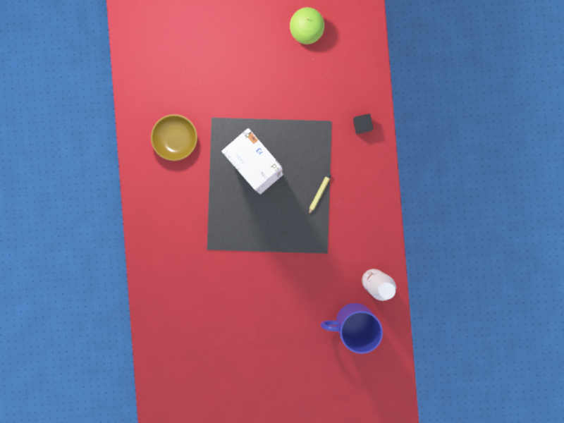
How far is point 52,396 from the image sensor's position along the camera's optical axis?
1724 mm

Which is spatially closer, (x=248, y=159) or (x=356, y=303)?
(x=248, y=159)

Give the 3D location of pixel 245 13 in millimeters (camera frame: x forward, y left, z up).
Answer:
(1080, 80, 433)

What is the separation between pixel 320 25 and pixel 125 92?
445 millimetres

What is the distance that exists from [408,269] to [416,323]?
19.0 centimetres

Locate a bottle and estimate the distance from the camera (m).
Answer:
(378,284), 0.942 m

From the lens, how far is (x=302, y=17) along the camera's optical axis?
101.2 centimetres

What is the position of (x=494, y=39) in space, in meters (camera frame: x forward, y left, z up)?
(1.714, -0.739, 0.599)

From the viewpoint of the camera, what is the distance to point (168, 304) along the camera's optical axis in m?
1.07

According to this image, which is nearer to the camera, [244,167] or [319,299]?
[244,167]

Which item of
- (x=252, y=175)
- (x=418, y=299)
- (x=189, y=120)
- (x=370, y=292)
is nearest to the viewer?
(x=252, y=175)

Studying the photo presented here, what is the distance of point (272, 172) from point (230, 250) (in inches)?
9.90

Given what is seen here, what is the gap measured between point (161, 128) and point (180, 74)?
0.421ft

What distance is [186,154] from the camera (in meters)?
1.06

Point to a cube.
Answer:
[363, 123]

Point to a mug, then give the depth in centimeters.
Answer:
[357,328], 106.4 centimeters

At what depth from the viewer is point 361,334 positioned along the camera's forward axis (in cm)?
106.4

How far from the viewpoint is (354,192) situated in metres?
1.07

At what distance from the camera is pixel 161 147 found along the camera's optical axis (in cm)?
106.8

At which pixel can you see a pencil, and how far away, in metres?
(319, 192), 1.061 metres

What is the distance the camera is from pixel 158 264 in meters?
1.08
